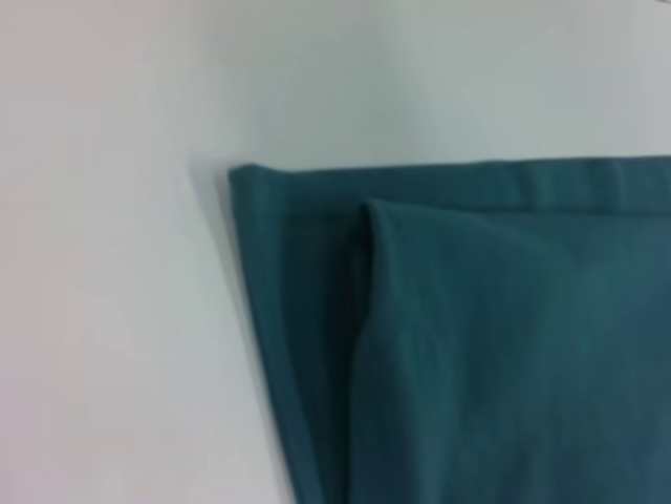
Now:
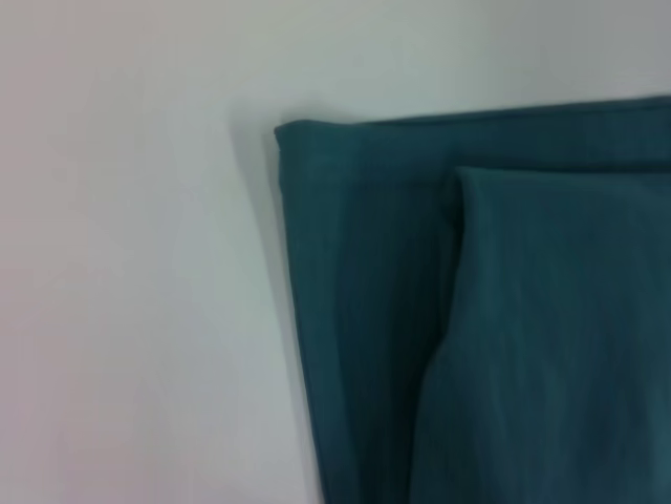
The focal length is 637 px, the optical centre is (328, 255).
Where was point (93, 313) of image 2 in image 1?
[92, 310]
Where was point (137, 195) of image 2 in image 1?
[124, 218]
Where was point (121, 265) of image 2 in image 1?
[113, 272]
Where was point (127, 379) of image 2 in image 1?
[122, 363]
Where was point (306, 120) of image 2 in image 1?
[253, 165]
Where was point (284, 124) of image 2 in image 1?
[235, 167]
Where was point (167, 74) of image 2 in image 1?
[143, 128]
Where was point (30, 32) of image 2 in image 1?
[33, 90]
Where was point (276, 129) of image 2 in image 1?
[228, 171]
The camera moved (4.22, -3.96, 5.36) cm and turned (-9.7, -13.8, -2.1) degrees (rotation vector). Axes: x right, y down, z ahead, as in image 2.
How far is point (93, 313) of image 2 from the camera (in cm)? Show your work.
Match in image 1: (92, 310)
Lens distortion: small
Without the rotation = (92, 310) rotated by (9.7, 13.8, 2.1) degrees = (255, 196)
Disparity in x = 255 - 93 = 162 px
Pixels from centre = 255 - 328 = -73 px
Depth = (focal length * move right - pixels from centre * move ahead) / disparity = (637 * 4.22 - (-73) * 5.36) / 162 = (2688.14 - (-391.28)) / 162 = 3079.42 / 162 = 19.0 cm
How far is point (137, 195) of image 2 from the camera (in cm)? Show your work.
Match in image 1: (124, 218)
Lens distortion: small
Without the rotation = (124, 218) rotated by (9.7, 13.8, 2.1) degrees = (285, 107)
Disparity in x = 285 - 137 = 148 px
Pixels from centre = 285 - 328 = -43 px
Depth = (focal length * move right - pixels from centre * move ahead) / disparity = (637 * 4.22 - (-43) * 5.36) / 148 = (2688.14 - (-230.48)) / 148 = 2918.62 / 148 = 19.7 cm
